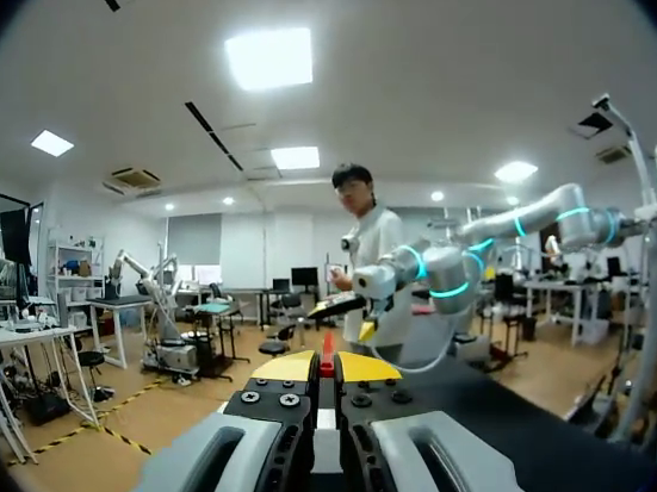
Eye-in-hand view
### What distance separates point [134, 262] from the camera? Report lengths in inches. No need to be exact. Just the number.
80

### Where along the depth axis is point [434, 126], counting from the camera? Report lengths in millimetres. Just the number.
2426

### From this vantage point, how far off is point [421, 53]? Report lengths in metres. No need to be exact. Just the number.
1.37

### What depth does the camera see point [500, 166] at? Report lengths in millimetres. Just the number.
3310

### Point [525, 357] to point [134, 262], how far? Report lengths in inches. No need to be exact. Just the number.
172

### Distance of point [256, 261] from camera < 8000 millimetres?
Yes.

